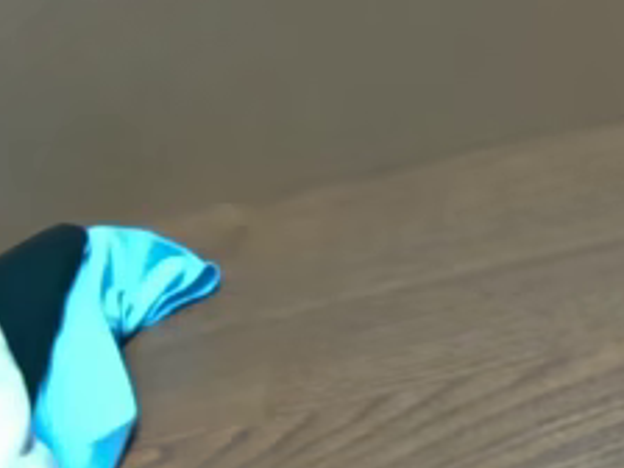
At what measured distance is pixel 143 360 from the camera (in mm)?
480

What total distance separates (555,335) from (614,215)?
0.388 feet

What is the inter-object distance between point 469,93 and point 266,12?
0.142 m

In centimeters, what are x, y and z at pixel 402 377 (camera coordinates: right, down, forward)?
(4.2, 6.6, 41.3)

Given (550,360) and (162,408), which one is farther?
(162,408)

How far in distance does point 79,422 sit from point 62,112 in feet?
0.832

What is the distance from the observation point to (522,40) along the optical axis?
23.14 inches

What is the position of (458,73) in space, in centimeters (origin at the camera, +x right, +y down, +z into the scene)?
(9.8, -10.6, 59.7)

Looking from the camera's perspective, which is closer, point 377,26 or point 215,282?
point 215,282

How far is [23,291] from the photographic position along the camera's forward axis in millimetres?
481

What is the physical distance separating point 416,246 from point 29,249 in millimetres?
209

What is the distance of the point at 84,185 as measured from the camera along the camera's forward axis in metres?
0.626

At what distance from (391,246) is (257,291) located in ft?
0.264

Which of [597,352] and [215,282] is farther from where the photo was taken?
[215,282]

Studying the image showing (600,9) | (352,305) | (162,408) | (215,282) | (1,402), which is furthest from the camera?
(600,9)

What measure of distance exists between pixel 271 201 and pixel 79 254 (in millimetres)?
152

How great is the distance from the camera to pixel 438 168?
610 millimetres

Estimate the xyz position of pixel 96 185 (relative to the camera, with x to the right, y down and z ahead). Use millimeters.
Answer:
(-138, -32, 627)

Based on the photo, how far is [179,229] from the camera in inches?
24.27

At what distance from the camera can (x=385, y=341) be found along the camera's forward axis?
17.38 inches

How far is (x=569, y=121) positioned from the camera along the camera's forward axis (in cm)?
61.6

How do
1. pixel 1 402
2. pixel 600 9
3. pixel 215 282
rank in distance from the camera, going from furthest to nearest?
pixel 600 9 > pixel 215 282 > pixel 1 402

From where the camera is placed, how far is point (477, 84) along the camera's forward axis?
60.2 centimetres
